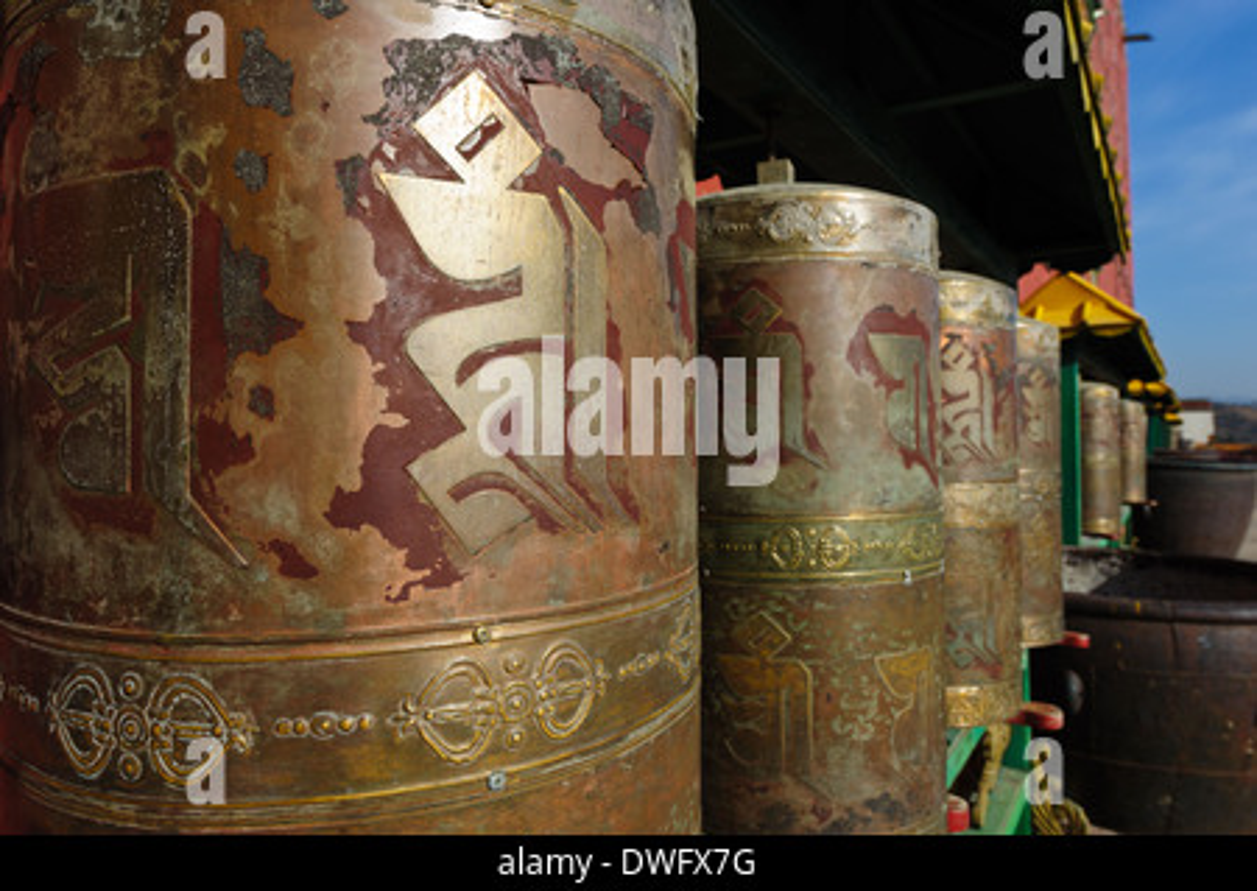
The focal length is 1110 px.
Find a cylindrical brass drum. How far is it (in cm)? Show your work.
Pixel: (822, 515)
Opposite edges: (817, 185), (828, 828)
Apparent span = √((828 − 817)² + (828 − 185)²) = 643 px
True span ≈ 70.0 cm
Distance = focal length × true span / apparent span = 1110 × 70.0 / 643 = 120.8 cm
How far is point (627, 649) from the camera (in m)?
0.788
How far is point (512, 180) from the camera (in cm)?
72.1
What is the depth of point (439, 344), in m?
0.699
